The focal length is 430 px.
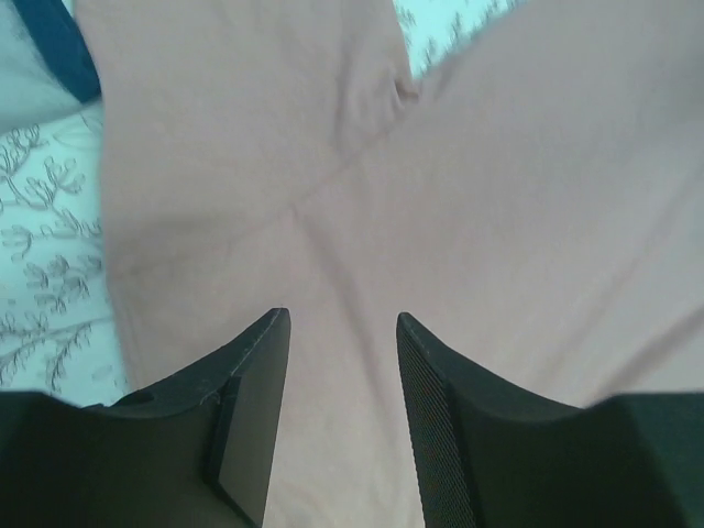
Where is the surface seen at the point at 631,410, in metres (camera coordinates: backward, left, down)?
(-0.033, -0.022, 0.011)

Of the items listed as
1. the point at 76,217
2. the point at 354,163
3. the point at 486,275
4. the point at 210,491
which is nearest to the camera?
the point at 210,491

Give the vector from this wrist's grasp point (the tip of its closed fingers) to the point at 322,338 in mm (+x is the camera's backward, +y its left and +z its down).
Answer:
(-131, 12, 27)

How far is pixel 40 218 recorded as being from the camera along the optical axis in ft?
0.74

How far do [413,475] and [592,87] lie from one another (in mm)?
319

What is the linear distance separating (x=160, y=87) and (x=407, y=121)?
14.9cm

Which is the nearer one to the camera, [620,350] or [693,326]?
[620,350]

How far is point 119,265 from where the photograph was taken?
0.24 metres

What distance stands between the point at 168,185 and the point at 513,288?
9.69 inches

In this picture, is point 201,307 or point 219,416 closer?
point 219,416

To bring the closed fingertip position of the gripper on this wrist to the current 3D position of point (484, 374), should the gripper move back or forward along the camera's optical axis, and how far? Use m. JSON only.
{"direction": "back", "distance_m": 0.058}

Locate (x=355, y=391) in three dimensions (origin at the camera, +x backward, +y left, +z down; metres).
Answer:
(-0.292, -0.008, 0.083)

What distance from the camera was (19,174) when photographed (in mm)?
219

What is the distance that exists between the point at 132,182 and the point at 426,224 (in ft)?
0.60

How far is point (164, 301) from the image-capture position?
0.25 meters

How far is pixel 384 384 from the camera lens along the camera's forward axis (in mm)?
298

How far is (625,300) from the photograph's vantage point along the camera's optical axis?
1.173 ft

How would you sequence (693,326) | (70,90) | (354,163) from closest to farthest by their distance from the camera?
(70,90)
(354,163)
(693,326)

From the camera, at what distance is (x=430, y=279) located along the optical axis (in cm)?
29.9

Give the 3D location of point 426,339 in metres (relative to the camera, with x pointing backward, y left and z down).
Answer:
(-0.114, -0.022, 0.019)

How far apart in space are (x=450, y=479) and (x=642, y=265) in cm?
37.1

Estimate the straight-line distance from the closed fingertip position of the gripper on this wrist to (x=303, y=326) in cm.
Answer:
12.9

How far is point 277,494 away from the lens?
0.918ft

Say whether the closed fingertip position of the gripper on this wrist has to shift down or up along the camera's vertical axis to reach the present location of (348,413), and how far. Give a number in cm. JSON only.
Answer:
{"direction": "down", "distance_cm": 8.0}

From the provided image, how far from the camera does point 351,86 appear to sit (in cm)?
26.6

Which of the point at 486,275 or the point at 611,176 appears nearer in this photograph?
the point at 486,275

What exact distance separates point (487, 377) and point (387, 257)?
20.1 centimetres
